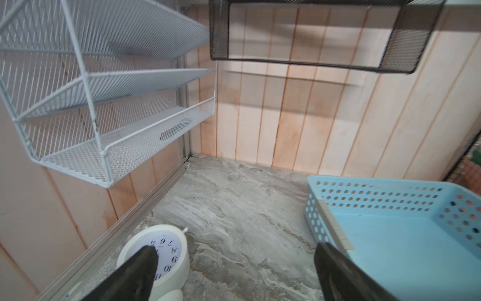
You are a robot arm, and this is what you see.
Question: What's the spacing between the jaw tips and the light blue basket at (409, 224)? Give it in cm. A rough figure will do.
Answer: 44 cm

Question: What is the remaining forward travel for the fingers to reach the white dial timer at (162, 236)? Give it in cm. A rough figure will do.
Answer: 11 cm

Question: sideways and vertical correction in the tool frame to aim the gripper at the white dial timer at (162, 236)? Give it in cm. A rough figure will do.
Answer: left: 11 cm, down: 13 cm

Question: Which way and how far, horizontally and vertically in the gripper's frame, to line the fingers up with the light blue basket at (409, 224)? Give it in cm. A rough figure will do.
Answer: right: 35 cm, down: 19 cm

